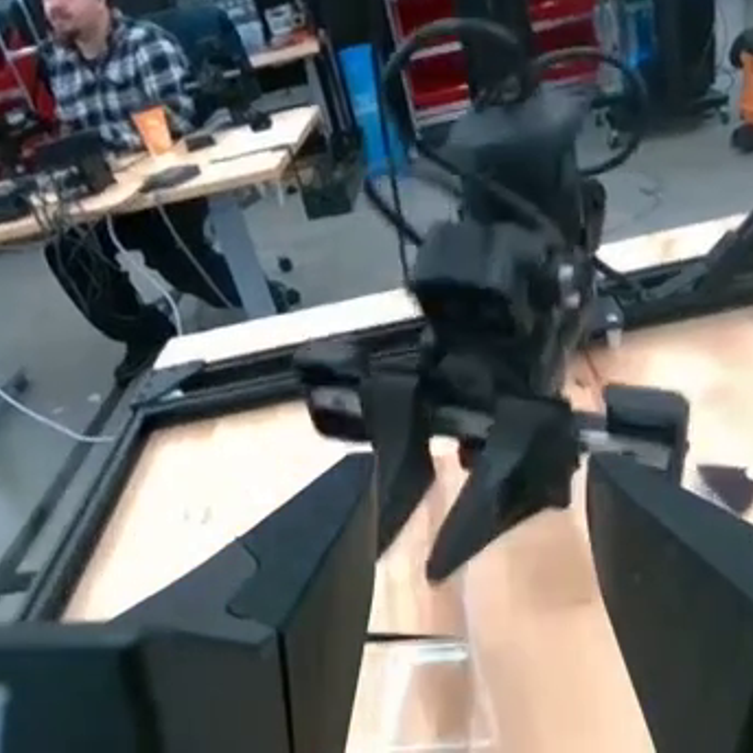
Euclidean distance to the dark-handled brush seen at (734, 482) from fingertips ... 36.8 cm
